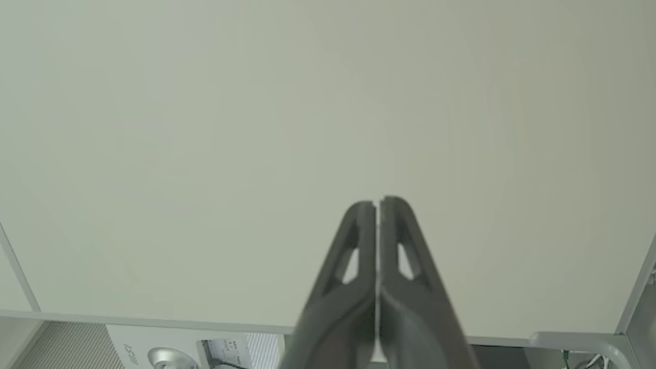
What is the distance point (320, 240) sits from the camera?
2.995 ft

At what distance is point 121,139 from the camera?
84.2 centimetres

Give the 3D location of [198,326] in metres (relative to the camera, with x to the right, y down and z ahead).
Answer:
(-0.260, 0.288, 1.075)

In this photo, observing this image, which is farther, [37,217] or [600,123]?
[37,217]

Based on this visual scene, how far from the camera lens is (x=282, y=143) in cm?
81.6

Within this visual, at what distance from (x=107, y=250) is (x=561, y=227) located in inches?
32.03

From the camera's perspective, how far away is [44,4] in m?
0.732

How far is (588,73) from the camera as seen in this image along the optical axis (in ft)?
2.280

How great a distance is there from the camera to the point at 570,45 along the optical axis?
26.64 inches

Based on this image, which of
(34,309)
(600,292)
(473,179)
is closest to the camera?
(473,179)

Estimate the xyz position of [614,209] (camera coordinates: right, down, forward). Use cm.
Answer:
(47.6, 4.2, 81.2)

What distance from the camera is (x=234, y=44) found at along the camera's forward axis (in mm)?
737

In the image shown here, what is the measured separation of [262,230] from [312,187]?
0.434ft

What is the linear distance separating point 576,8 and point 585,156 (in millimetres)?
235

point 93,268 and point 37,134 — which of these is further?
point 93,268

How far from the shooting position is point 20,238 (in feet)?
3.232

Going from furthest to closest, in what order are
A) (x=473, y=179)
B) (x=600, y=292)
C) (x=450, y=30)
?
(x=600, y=292)
(x=473, y=179)
(x=450, y=30)

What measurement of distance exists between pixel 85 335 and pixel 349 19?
1858mm

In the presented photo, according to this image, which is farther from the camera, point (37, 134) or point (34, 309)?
point (34, 309)

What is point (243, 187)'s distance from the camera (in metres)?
0.870

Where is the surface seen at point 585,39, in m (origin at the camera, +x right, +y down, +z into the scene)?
(0.354, -0.200, 0.669)

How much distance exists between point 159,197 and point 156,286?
21.7 centimetres

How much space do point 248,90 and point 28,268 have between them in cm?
59.7
